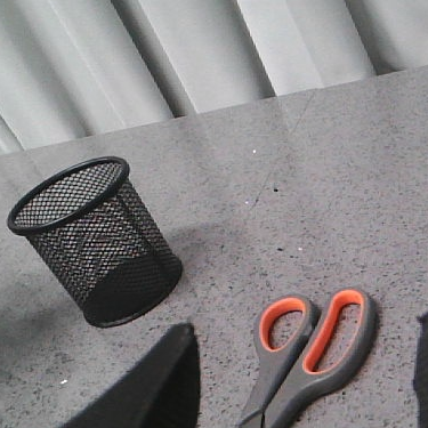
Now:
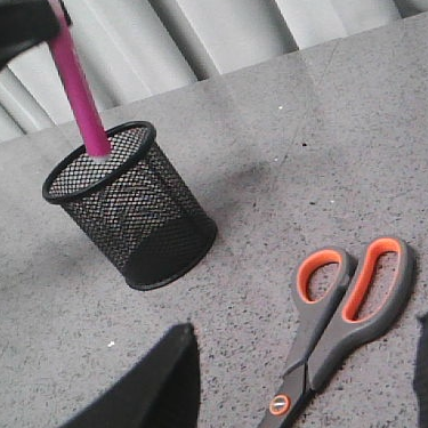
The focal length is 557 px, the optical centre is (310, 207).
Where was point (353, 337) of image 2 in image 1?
[312, 388]
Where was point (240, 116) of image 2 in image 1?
[213, 156]
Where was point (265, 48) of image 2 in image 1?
[243, 92]
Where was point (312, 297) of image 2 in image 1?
[273, 344]
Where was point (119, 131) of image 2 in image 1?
[91, 165]
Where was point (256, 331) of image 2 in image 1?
[215, 377]
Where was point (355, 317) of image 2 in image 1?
[315, 368]
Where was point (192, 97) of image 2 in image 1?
[167, 133]
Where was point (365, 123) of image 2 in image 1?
[336, 174]
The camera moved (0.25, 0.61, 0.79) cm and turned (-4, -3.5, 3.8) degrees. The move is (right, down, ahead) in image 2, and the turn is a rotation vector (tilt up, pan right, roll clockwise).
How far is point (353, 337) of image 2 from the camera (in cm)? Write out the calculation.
In image 1: (312, 388)
Lens distortion: small
Without the rotation = (312, 388) rotated by (4, 3.5, -3.8) degrees = (356, 345)
Disparity in y = 345 − 337 = 8 px, too small to triangulate
Depth ≈ 29.4 cm
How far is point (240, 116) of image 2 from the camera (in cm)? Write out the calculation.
In image 1: (213, 156)
Lens distortion: small
Without the rotation = (213, 156) rotated by (4, 3.5, -3.8) degrees = (243, 123)
Disparity in y = 123 − 116 = 7 px, too small to triangulate
Depth ≈ 60.1 cm
